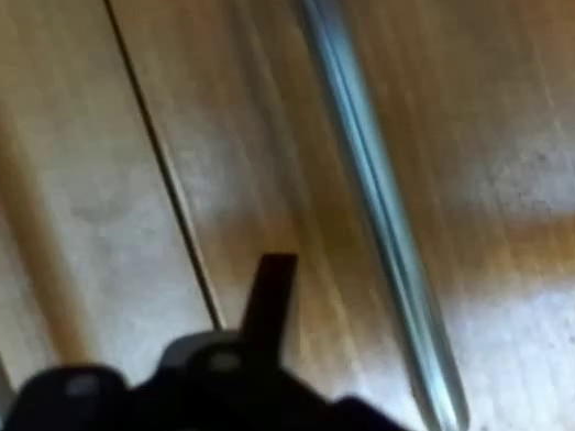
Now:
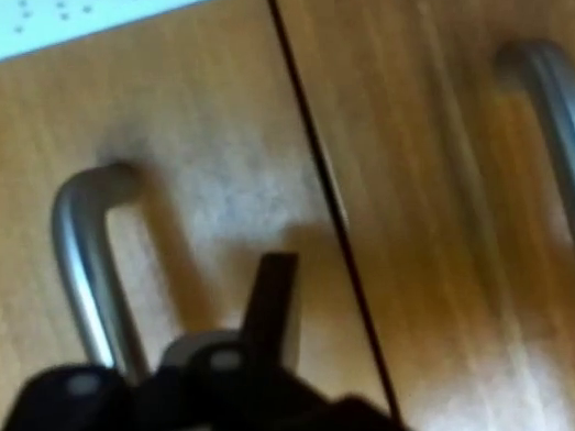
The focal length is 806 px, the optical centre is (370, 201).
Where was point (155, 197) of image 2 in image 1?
out of view
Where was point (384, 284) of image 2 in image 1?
[198, 203]
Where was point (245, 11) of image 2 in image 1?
out of view
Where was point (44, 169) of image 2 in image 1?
out of view
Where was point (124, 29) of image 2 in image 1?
out of view
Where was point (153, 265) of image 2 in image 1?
out of view
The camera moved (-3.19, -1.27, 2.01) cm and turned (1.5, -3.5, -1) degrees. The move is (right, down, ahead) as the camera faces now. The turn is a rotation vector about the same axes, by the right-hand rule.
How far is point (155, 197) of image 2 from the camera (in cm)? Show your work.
Match in image 1: out of view, so can't triangulate
Depth by eye ≈ 17.7 cm
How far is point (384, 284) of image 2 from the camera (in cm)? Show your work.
Match in image 1: (198, 203)
Lens distortion: small
With the camera's turn undone = (198, 203) rotated by (-1.5, 3.5, 1) degrees = (249, 221)
Disparity in x = 249 − 384 = -135 px
Pixels from centre = 249 − 370 = -121 px
Depth = (focal length × move right − pixels from centre × move ahead) ÷ disparity = (806 × (-3.19) − (-121) × 2.01) ÷ (-135) = (-2571.14 − (-243.21)) ÷ (-135) = -2327.93 ÷ (-135) = 17.2 cm
